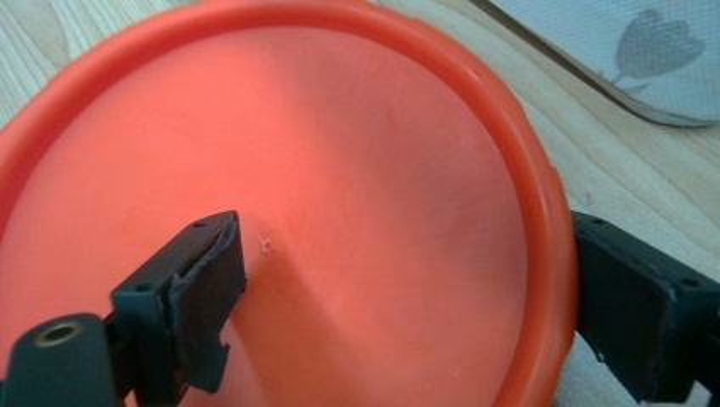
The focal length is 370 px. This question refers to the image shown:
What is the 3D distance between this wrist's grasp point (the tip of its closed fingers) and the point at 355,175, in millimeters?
25

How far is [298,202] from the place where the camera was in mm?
95

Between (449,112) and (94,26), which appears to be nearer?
(449,112)

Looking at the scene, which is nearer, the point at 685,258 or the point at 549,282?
the point at 549,282

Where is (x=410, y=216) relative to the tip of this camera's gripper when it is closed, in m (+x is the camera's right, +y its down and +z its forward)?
(0.004, -0.005, -0.021)

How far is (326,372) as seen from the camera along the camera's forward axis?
0.269ft

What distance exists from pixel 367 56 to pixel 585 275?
78 mm

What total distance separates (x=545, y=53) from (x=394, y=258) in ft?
0.31

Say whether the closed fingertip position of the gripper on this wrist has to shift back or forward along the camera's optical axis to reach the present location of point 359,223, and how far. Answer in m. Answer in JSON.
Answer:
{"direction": "back", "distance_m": 0.020}

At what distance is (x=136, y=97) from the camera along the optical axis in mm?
109

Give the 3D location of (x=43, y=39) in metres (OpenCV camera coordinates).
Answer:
(-0.122, -0.064, 0.142)

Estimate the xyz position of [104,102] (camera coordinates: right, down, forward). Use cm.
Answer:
(-7.7, -3.1, 11.0)

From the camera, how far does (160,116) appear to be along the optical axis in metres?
0.11

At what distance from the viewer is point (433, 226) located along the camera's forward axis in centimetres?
8.9

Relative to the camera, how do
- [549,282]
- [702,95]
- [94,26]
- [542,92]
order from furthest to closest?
1. [94,26]
2. [542,92]
3. [702,95]
4. [549,282]

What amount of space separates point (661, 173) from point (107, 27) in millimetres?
200

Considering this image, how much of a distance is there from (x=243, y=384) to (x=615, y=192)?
11.4 centimetres

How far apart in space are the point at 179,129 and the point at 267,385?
0.239 feet

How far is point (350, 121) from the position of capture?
100mm

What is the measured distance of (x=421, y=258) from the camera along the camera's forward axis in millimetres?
88

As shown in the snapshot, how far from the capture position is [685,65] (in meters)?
0.10

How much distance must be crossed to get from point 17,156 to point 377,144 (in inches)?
3.98

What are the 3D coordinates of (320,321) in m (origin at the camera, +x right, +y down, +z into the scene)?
(-0.009, 0.027, 0.086)

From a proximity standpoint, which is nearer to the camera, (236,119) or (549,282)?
(549,282)

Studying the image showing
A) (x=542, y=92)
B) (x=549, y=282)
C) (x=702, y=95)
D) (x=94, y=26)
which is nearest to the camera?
(x=549, y=282)

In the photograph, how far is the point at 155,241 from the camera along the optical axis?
96mm

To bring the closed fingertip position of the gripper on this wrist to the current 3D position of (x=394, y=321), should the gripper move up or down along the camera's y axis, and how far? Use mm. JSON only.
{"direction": "down", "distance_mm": 18}
